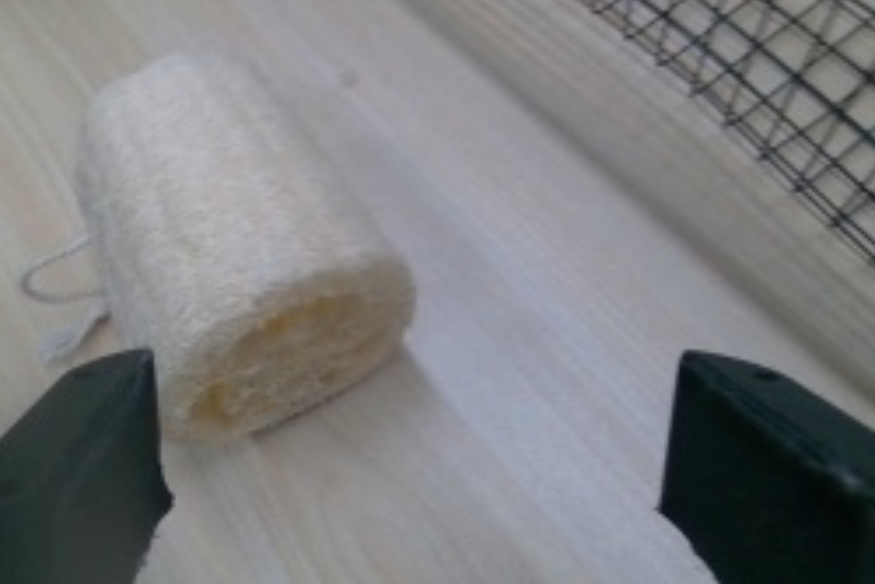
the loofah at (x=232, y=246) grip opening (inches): 2
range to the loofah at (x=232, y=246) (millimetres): 149
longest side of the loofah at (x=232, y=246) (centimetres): 9
